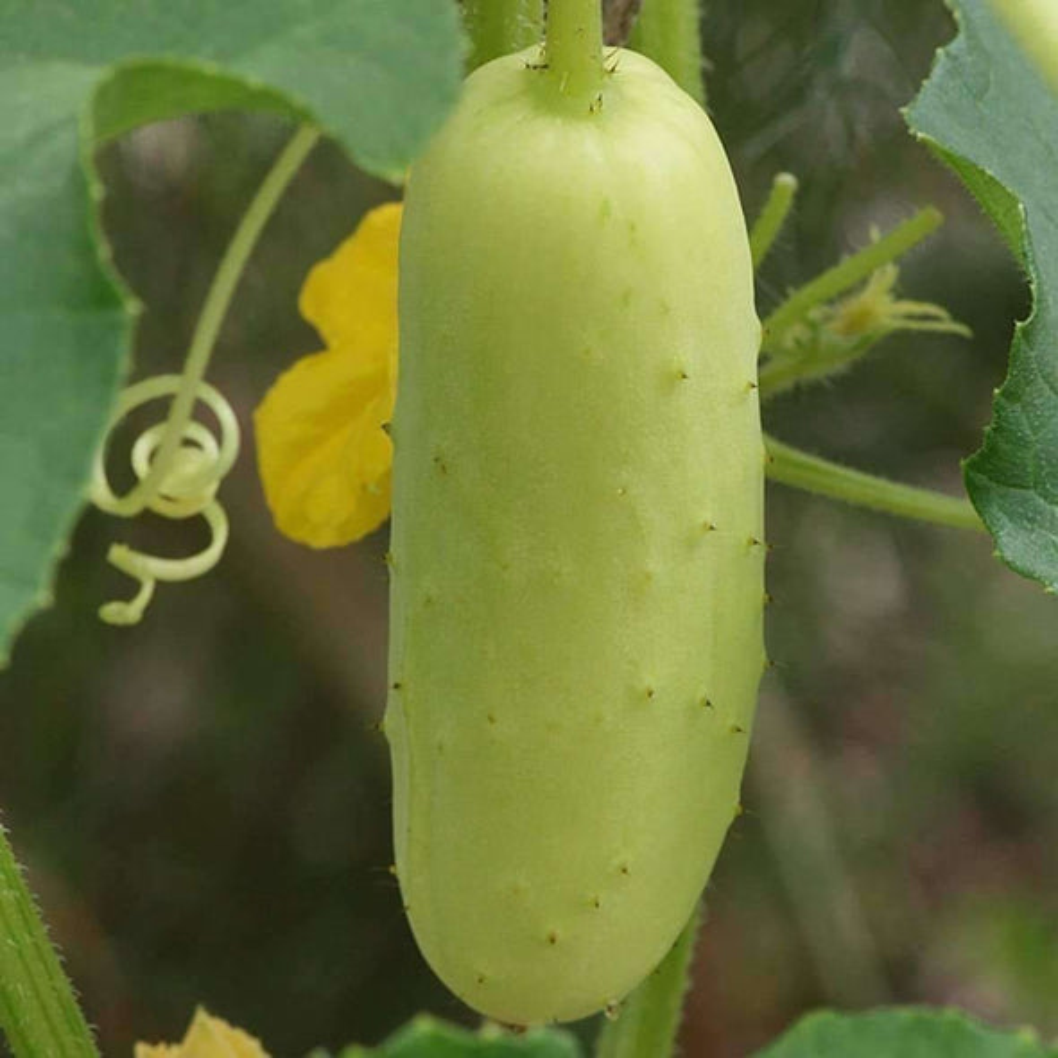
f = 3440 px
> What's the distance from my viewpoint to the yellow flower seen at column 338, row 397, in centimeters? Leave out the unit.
45.1
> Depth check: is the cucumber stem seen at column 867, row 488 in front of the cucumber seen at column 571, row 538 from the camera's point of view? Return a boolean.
false
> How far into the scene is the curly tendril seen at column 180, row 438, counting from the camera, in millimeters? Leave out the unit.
411
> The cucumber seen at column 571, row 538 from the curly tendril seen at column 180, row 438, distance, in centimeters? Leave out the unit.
6.6
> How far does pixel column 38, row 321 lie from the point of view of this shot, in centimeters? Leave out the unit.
32.9
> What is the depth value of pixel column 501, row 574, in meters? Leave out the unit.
0.367
